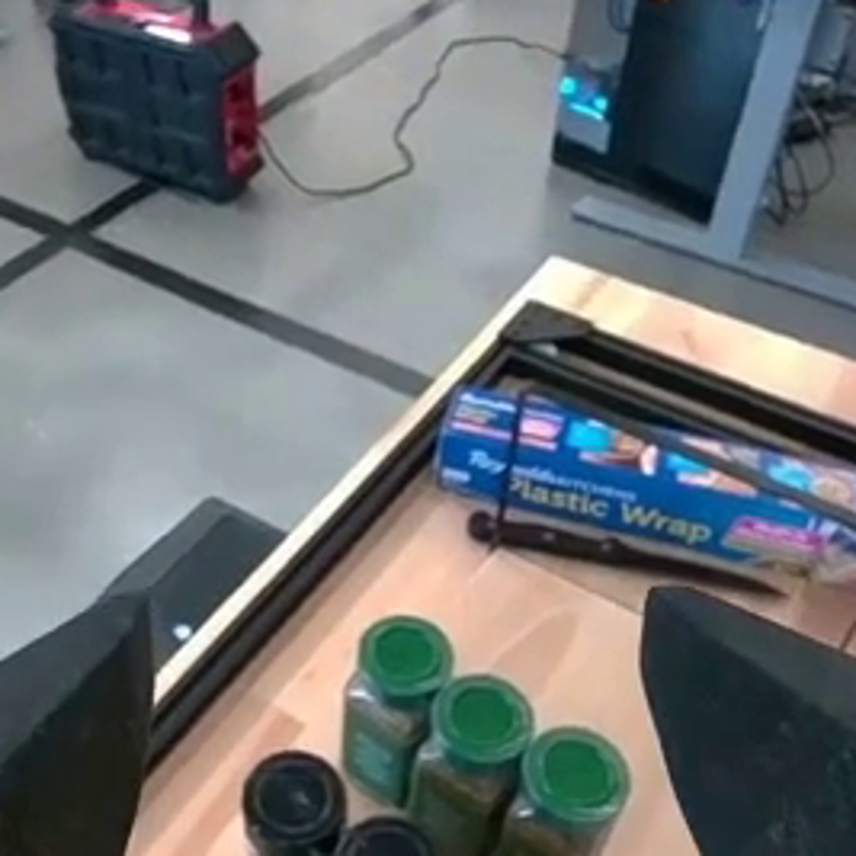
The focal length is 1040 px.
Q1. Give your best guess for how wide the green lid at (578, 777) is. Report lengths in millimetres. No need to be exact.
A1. That'd be about 42 millimetres.

